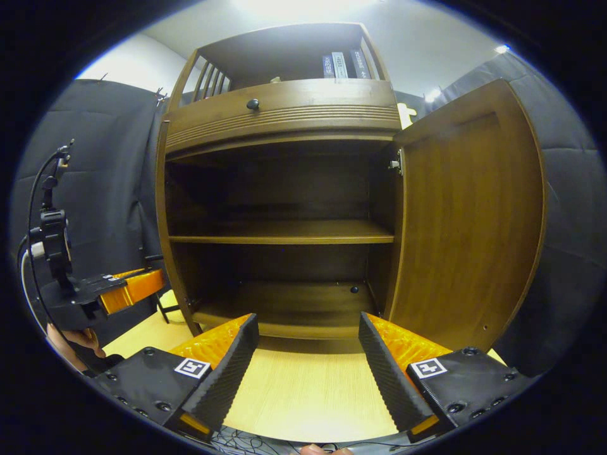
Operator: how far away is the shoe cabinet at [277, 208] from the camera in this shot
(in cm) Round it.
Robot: 63 centimeters
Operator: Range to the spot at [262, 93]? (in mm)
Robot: 259 millimeters
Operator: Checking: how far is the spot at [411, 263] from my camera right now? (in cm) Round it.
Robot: 27 centimeters
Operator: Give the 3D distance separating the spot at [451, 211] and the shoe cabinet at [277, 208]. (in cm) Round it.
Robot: 51 centimeters
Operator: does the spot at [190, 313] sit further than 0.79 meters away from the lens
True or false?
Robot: false
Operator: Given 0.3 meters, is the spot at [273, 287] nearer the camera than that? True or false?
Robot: false
